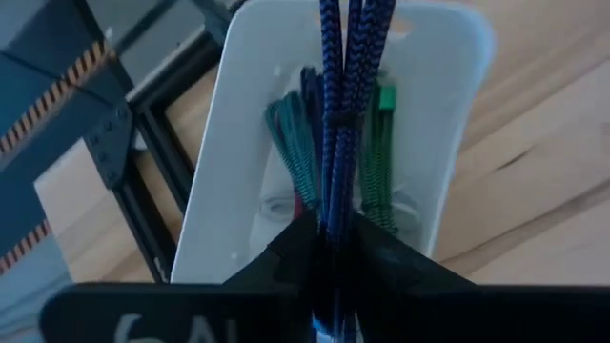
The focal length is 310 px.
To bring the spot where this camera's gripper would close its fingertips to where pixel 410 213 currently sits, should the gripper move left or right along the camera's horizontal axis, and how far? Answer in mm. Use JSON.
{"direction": "right", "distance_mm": 62}

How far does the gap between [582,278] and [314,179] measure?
17.5 cm

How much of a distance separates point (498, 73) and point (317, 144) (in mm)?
131

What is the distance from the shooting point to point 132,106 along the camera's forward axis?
0.27 metres

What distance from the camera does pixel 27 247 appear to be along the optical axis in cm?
155.9

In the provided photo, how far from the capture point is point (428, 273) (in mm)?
64

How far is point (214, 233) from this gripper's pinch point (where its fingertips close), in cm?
12.1

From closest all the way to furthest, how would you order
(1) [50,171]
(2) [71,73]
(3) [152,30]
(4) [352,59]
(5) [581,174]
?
(4) [352,59], (5) [581,174], (1) [50,171], (3) [152,30], (2) [71,73]

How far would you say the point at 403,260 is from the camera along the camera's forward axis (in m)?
0.07

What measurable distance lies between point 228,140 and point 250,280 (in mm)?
149

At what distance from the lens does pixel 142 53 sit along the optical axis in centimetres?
137.4

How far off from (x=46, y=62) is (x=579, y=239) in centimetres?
214.3

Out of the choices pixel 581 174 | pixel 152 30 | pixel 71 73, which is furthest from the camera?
pixel 71 73

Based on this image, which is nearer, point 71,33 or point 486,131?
point 486,131

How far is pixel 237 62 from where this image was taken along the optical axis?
0.19 metres

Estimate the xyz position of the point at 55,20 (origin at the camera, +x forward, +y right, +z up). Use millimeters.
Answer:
(1563, -1288, 790)

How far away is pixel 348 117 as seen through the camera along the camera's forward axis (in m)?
0.08

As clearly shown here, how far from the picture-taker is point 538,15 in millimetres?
200

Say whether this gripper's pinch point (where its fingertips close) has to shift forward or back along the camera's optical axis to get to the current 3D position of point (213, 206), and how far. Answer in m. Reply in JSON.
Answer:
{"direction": "forward", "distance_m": 0.087}

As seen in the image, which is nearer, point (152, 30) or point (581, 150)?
point (581, 150)

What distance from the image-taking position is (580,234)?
18.8 cm

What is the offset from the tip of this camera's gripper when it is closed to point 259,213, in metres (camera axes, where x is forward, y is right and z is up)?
(0.136, -0.048, -0.012)

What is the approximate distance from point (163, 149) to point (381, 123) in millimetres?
185

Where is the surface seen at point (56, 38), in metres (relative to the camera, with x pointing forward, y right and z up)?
(1.555, -1.278, 0.694)

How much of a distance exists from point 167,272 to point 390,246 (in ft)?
0.77

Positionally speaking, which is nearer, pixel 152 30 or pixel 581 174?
pixel 581 174

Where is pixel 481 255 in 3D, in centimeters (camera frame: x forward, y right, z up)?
(20.4, 11.6, -5.4)
